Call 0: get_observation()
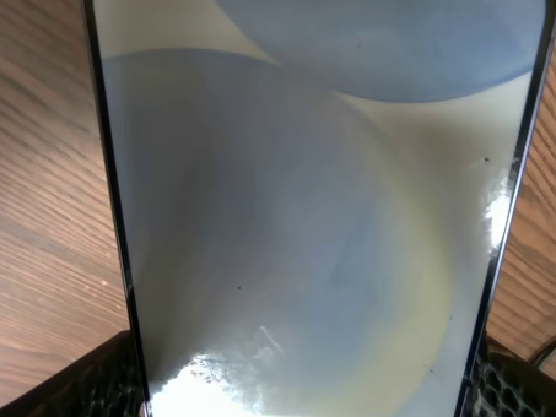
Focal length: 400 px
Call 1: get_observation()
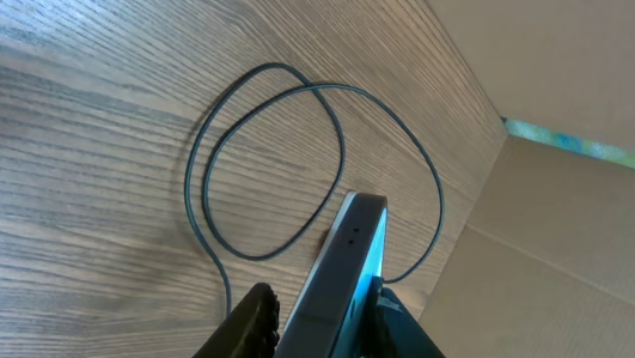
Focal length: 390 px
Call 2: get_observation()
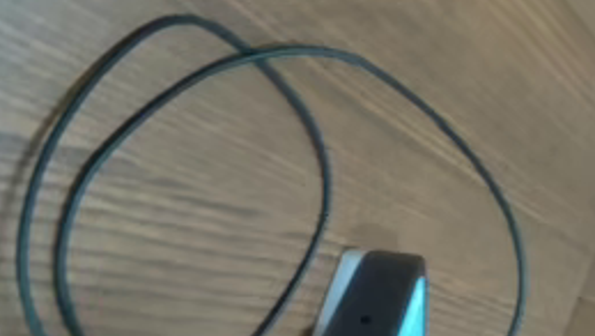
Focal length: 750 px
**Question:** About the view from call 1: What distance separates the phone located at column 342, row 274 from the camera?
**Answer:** The distance between the lens and the phone located at column 342, row 274 is 7.7 cm.

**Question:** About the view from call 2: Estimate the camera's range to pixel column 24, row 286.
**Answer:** The depth of pixel column 24, row 286 is 32.5 cm.

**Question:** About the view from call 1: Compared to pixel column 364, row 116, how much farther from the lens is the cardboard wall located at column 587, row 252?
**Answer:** Seen from the camera, the cardboard wall located at column 587, row 252 lies further off than pixel column 364, row 116 by about 18.3 cm.

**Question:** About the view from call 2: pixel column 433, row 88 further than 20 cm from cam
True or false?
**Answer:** true

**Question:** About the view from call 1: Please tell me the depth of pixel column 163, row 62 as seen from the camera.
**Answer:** Along the camera's viewing axis, pixel column 163, row 62 is 29.9 cm out.

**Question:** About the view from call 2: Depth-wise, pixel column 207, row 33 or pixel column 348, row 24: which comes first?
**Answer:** Between pixel column 348, row 24 and pixel column 207, row 33, the nearer to the camera turns out to be pixel column 207, row 33.

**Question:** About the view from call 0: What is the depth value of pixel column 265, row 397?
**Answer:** From where the picture was taken, pixel column 265, row 397 is about 8.9 cm away.

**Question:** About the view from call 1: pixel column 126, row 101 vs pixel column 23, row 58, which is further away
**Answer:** Of the pair pixel column 126, row 101 and pixel column 23, row 58, the one farther out is pixel column 126, row 101.

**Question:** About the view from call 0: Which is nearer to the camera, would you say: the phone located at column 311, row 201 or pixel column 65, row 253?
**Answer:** Between the phone located at column 311, row 201 and pixel column 65, row 253, the one that comes first in depth is the phone located at column 311, row 201.

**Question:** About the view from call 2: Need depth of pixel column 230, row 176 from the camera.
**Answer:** Pixel column 230, row 176 is at a depth of 42.1 cm.

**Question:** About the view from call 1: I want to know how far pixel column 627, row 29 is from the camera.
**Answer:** Looking through the camera, pixel column 627, row 29 is about 36.6 cm away.

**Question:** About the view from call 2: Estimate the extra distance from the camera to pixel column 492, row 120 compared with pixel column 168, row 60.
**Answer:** The extra depth of pixel column 492, row 120 over pixel column 168, row 60 is 21.8 cm.

